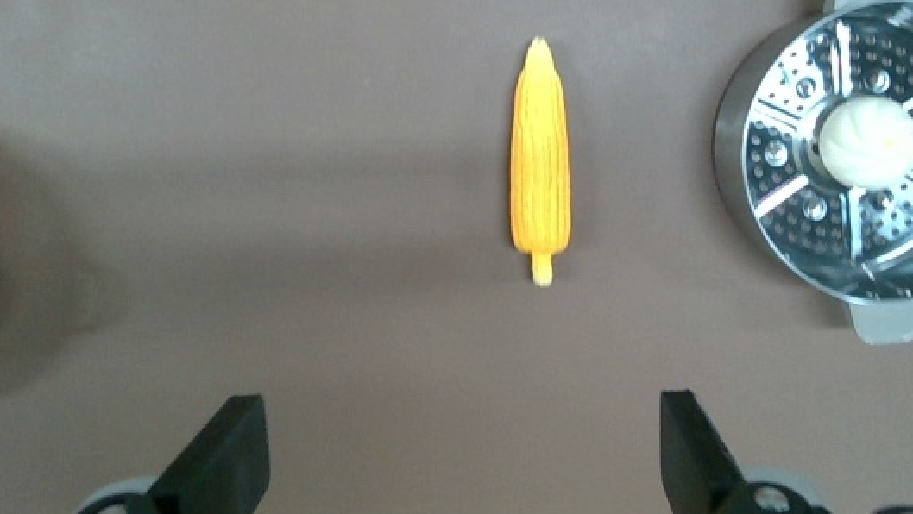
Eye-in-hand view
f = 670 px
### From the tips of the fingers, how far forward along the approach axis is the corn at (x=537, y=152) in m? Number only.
0.382

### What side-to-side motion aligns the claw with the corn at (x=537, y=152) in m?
0.037 right

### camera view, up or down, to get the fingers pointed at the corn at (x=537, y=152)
up

